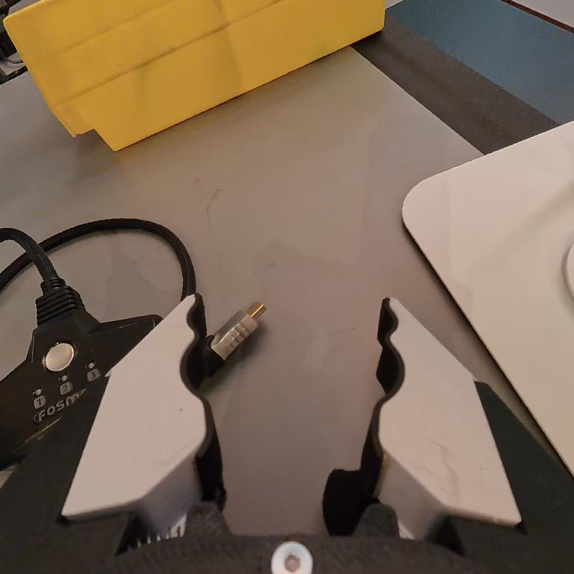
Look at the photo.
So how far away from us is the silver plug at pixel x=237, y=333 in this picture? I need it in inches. 6.7
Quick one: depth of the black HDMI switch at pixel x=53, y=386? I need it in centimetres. 15.4
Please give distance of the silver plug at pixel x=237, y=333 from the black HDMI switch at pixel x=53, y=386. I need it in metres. 0.088
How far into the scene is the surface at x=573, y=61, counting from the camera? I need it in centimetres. 25.1
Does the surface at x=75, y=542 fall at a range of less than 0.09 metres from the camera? yes
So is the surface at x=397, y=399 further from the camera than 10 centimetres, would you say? no
